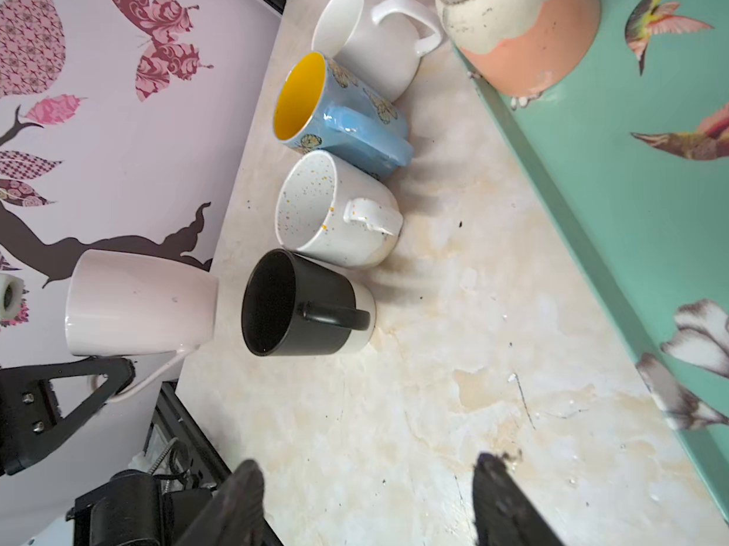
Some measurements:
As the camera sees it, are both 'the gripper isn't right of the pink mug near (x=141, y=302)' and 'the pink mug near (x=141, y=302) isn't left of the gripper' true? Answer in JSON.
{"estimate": "no"}
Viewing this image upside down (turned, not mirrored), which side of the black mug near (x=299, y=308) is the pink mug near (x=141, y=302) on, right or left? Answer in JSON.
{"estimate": "right"}
